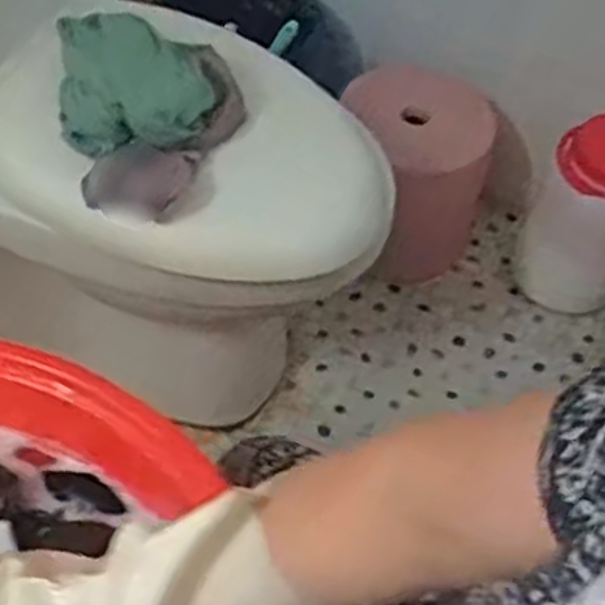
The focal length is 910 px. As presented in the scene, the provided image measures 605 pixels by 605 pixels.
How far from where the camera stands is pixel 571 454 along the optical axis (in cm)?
33.7

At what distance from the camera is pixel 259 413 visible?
131.9 centimetres

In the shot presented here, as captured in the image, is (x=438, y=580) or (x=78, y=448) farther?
(x=78, y=448)

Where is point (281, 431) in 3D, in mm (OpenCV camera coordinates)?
(-32, 189, 1330)

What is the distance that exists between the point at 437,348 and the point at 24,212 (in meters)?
0.745

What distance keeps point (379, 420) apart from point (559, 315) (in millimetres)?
377

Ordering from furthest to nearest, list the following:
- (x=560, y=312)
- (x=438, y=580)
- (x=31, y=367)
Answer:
(x=560, y=312)
(x=31, y=367)
(x=438, y=580)

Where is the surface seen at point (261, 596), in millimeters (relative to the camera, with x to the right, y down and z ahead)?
(-22, 154, 470)

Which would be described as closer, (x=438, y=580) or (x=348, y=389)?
(x=438, y=580)

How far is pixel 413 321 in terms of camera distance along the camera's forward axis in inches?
58.71

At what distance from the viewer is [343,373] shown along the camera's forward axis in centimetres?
140.6

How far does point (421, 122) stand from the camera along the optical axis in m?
1.471

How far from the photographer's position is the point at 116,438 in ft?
1.965

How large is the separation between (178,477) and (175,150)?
1.441ft

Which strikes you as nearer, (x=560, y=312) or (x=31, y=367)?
(x=31, y=367)

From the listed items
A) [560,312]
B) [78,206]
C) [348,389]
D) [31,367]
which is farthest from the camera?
[560,312]

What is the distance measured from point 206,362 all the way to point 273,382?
10.9cm

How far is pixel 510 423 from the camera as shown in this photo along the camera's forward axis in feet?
1.333

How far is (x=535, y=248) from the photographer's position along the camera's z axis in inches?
59.30

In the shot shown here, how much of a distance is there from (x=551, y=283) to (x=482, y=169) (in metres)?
0.219

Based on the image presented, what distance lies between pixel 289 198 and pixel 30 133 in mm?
312

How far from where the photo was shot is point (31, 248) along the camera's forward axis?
991 millimetres

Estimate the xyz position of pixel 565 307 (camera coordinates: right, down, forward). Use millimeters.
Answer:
(424, 11, 1528)
